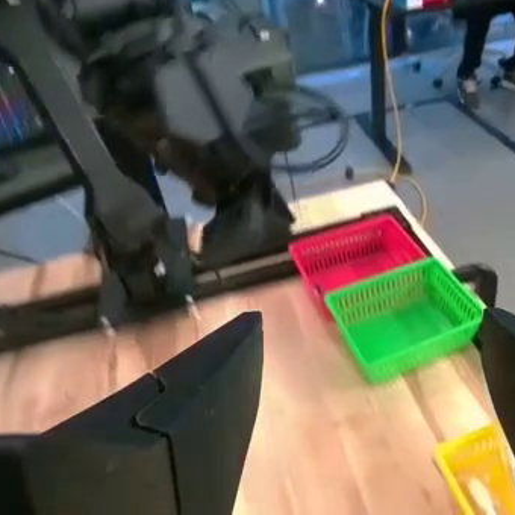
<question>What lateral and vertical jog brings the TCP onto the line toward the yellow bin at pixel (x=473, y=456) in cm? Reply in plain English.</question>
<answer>The lateral and vertical move bringing the gripper in line with the yellow bin is 11.2cm to the right and 27.0cm down.</answer>
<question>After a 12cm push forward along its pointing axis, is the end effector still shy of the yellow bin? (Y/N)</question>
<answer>Y</answer>
